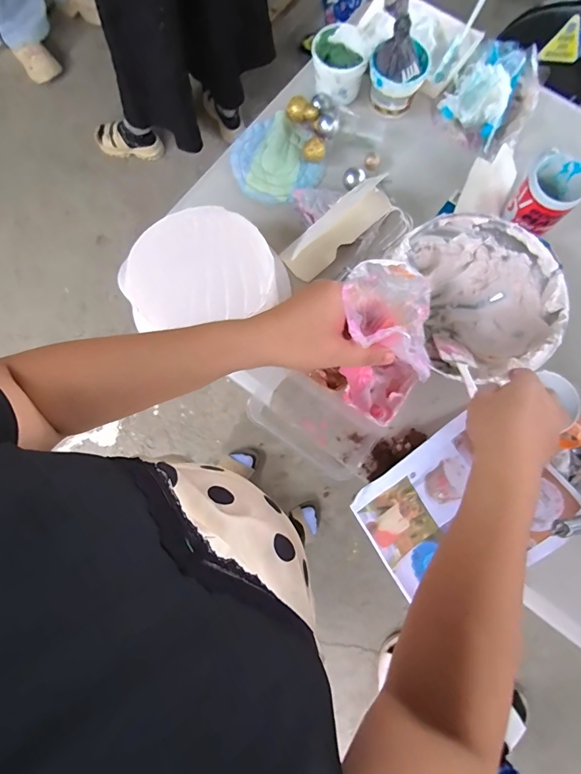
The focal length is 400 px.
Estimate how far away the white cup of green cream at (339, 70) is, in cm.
66.9
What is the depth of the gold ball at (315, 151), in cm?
65.8
